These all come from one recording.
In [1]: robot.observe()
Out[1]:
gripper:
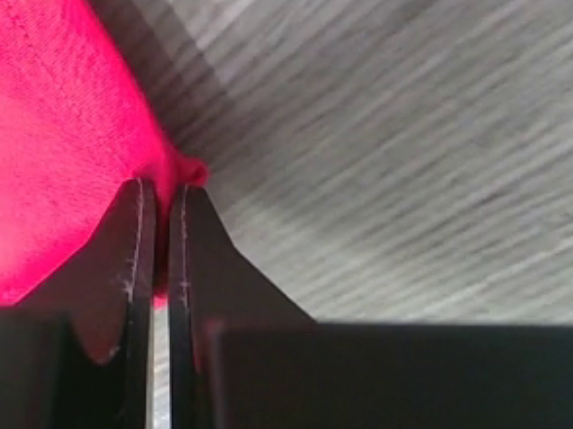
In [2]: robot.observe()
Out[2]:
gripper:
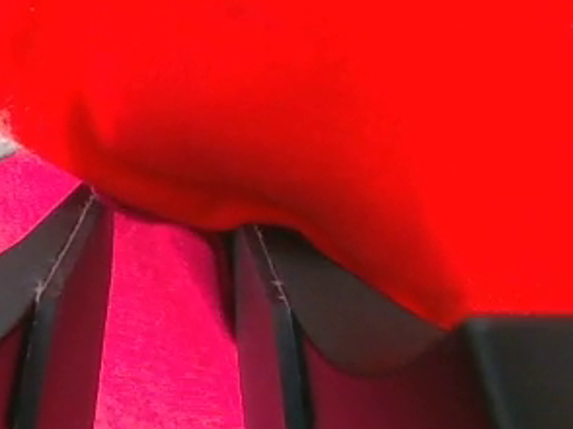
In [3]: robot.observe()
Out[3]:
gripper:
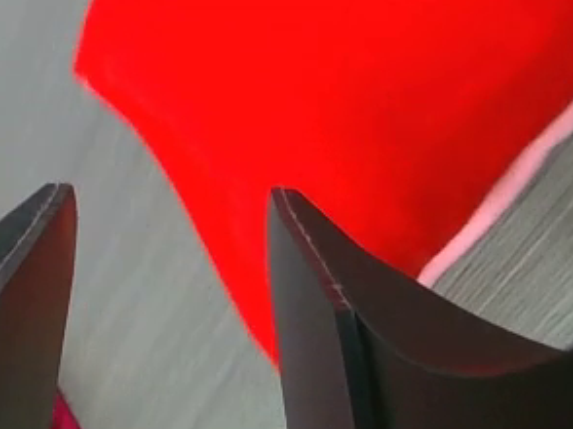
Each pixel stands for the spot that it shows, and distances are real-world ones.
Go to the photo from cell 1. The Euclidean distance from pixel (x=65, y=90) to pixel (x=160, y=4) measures 3 cm.
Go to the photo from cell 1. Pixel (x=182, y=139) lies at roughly 16 cm from the camera.
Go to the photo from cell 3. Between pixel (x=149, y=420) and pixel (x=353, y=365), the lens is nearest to pixel (x=353, y=365).
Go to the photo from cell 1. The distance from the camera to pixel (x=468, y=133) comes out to 13 cm.
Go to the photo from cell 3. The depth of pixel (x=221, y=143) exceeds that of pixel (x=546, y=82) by 6 cm.
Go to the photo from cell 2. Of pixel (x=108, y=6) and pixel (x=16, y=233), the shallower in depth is pixel (x=108, y=6).
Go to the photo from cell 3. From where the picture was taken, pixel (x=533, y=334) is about 26 cm away.
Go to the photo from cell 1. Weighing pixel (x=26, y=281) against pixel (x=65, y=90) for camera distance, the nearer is pixel (x=65, y=90).
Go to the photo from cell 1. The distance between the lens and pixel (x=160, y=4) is 14 cm.
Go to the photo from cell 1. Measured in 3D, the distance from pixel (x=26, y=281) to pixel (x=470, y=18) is 13 cm.
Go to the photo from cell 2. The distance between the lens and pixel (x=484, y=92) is 12 cm.
